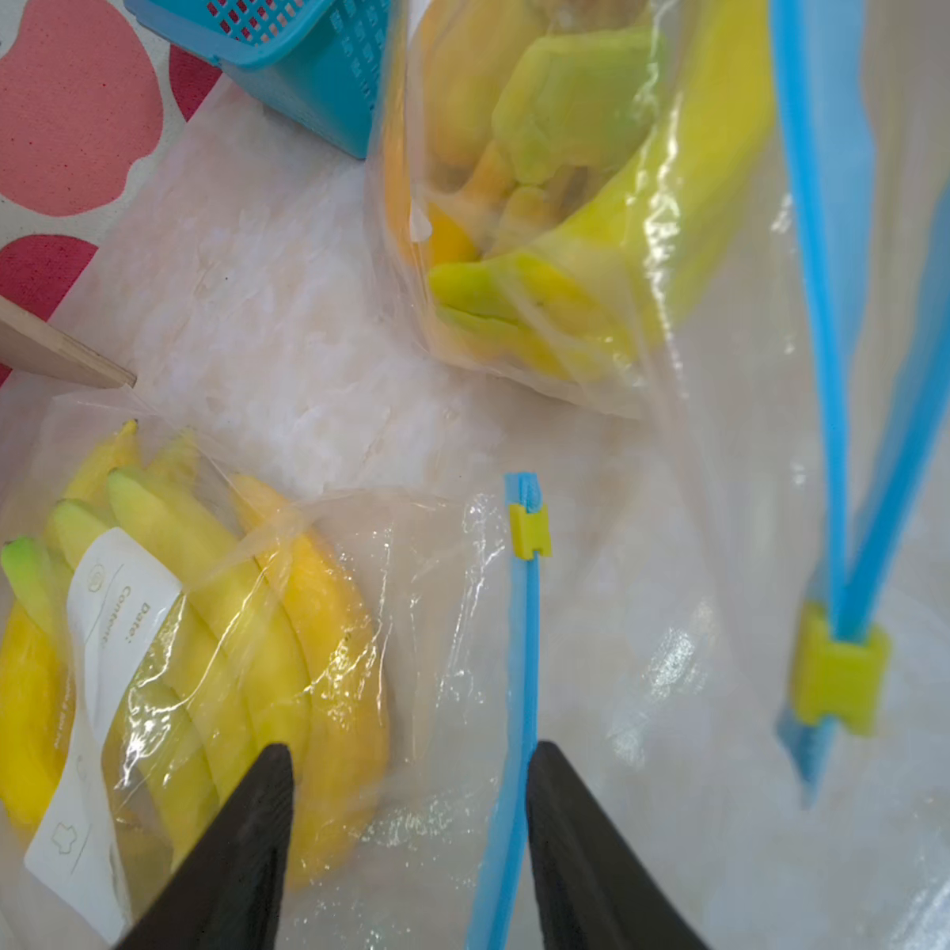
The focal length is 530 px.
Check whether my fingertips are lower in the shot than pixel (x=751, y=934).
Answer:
No.
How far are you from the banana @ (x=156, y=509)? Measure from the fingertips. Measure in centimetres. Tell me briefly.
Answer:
roughly 18.8 centimeters
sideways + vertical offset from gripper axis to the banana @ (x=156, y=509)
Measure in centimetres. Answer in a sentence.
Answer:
You'd move 11.6 centimeters left and 3.7 centimeters down.
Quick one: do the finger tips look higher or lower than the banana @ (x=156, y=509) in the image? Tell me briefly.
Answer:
In the image, the finger tips appear lower than the banana @ (x=156, y=509).
